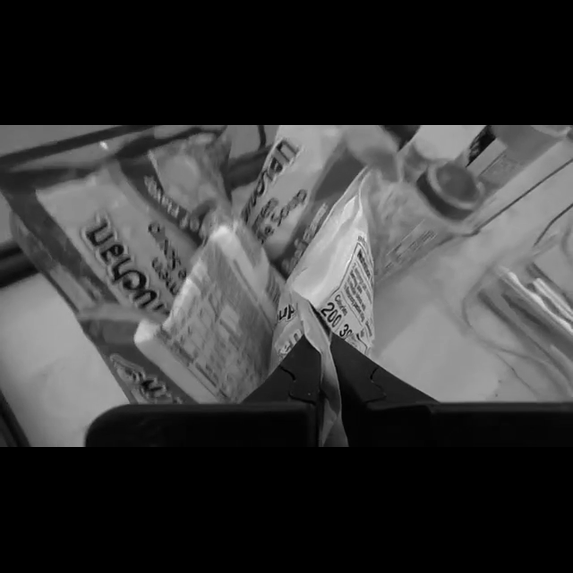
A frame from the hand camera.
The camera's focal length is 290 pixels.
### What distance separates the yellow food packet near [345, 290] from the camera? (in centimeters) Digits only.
10.5

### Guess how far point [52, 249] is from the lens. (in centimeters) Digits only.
12.1

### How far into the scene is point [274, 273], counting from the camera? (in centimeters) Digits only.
16.8

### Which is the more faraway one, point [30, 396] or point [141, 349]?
point [30, 396]

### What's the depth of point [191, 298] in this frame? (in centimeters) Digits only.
10.4

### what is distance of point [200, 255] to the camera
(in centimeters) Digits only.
11.4

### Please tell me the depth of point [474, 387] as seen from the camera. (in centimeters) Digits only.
25.7

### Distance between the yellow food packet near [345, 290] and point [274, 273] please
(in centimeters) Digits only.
7.0

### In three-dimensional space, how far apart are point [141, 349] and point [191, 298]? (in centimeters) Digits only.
2.3

